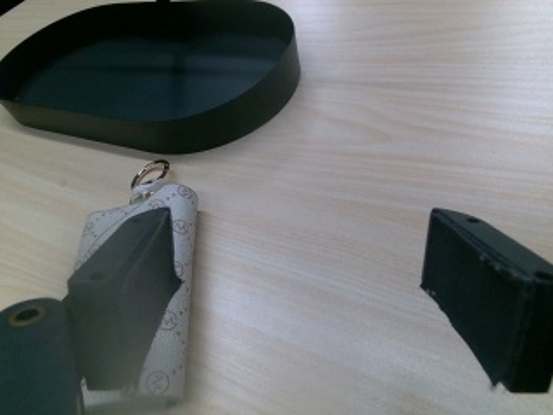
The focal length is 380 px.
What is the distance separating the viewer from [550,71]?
229mm

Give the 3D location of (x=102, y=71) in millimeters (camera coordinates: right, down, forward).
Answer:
(-165, -129, 350)

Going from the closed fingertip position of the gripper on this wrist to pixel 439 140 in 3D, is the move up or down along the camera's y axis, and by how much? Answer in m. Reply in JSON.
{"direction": "up", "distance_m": 0.044}

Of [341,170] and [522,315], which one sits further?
[341,170]

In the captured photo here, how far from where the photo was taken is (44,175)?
27.1 cm

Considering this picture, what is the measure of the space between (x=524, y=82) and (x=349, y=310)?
7.07 inches

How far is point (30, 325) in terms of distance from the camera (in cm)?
5.9

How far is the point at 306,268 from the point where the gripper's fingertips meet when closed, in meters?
0.07

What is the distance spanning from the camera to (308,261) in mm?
184

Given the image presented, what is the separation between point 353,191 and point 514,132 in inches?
3.69

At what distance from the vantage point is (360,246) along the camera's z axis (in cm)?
18.4

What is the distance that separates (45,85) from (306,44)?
258 millimetres

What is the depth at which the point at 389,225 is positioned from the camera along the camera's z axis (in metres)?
0.19

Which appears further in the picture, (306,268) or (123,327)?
(306,268)

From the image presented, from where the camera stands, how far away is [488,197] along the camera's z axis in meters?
0.18

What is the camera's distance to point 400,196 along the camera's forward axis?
0.20m

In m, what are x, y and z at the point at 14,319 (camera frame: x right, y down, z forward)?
(-0.044, 0.019, 0.061)

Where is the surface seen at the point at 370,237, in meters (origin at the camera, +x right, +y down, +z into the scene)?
(0.046, 0.015, 0.185)

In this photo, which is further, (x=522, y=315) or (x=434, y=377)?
(x=434, y=377)

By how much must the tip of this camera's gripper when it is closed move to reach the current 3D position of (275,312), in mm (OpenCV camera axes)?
(-6, 41, 59)

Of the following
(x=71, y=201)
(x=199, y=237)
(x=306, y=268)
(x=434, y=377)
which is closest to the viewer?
(x=434, y=377)

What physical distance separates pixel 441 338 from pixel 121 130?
0.23 metres

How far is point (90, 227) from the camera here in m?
0.20

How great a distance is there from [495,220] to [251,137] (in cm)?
14.8

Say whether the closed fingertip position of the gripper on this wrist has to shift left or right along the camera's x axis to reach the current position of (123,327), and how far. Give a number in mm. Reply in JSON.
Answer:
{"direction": "left", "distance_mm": 34}

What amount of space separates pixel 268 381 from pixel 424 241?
95 millimetres

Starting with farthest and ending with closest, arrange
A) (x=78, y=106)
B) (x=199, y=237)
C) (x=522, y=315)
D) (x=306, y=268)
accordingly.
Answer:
(x=78, y=106)
(x=199, y=237)
(x=306, y=268)
(x=522, y=315)
